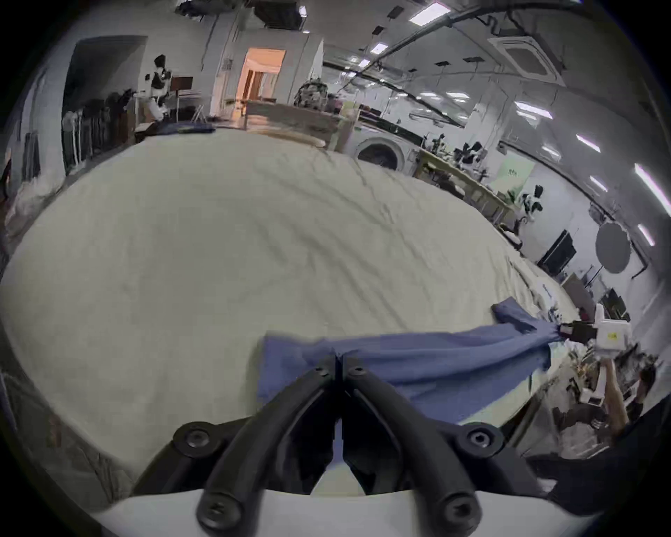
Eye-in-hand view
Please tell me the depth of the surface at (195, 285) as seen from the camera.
Seen from the camera, the surface at (195, 285) lies at a depth of 0.204 metres.
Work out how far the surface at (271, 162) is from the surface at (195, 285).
The estimated distance from the surface at (195, 285) to the surface at (271, 162) is 0.461 metres.
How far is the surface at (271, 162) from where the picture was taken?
The distance between the camera and the surface at (271, 162) comes out to 0.517 metres.
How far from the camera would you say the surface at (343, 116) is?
In camera coordinates, the surface at (343, 116) has a depth of 1.336 metres.
